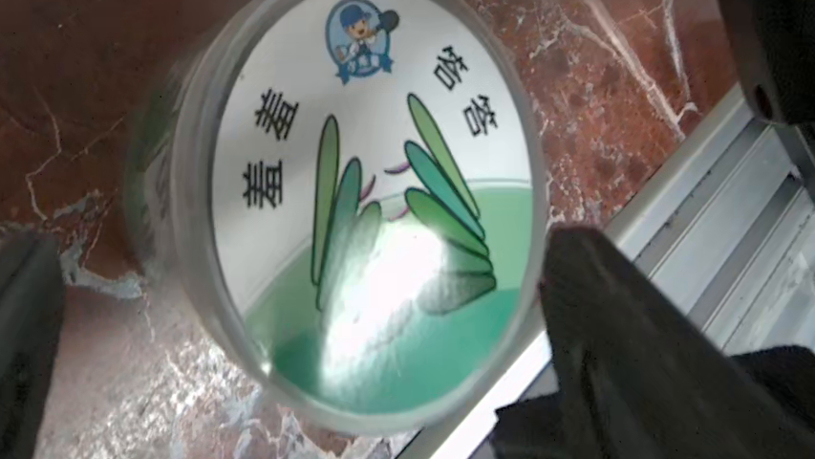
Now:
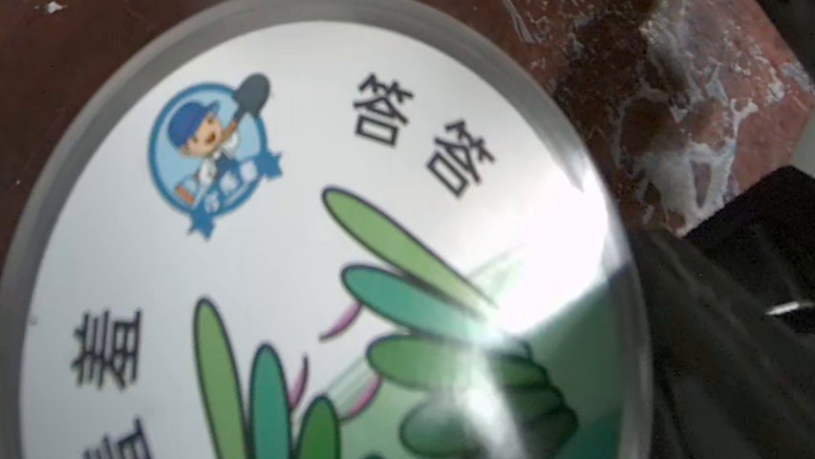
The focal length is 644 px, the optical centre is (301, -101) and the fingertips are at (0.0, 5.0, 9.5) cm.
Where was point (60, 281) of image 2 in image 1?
[261, 63]
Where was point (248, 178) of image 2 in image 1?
[374, 64]
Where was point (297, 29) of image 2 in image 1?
out of view
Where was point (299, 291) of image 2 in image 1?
[381, 140]
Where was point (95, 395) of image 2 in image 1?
[262, 135]
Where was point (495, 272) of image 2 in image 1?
[478, 186]
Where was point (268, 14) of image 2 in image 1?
out of view
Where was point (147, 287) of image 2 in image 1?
[305, 93]
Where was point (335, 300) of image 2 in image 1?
[398, 155]
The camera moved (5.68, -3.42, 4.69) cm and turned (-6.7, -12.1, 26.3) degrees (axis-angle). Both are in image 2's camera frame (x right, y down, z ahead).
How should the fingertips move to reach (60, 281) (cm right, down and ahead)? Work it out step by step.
In image 1: (261, 63)
Lens distortion: small
Without the rotation = (261, 63) rotated by (6.7, 12.1, -26.3) degrees = (453, -41)
Disparity in x = 453 - 60 = 393 px
Pixels from centre = 453 - 301 = 152 px
Depth = (focal length · move right - pixels from centre · move ahead) / disparity = (644 · 5.68 - 152 · 4.69) / 393 = (3657.92 - 712.88) / 393 = 2945.04 / 393 = 7.5 cm
Right of the camera ≈ -2.8 cm
Down from the camera ≈ 4.2 cm
Offset = (right, down, depth) - fingertips = (-2.8, 4.2, 7.5) - (0.0, 5.0, 9.5) = (-2.8, -0.8, -2.0) cm
Between the fingers? maybe
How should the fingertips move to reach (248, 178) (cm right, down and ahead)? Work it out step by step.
In image 1: (374, 64)
Lens distortion: small
Without the rotation = (374, 64) rotated by (6.7, 12.1, -26.3) degrees = (562, -87)
Disparity in x = 562 - 248 = 314 px
Pixels from centre = 562 - 301 = 261 px
Depth = (focal length · move right - pixels from centre · move ahead) / disparity = (644 · 5.68 - 261 · 4.69) / 314 = (3657.92 - 1224.09) / 314 = 2433.83 / 314 = 7.8 cm
Right of the camera ≈ -0.6 cm
Down from the camera ≈ 3.2 cm
Offset = (right, down, depth) - fingertips = (-0.6, 3.2, 7.8) - (0.0, 5.0, 9.5) = (-0.6, -1.8, -1.7) cm
Between the fingers? no
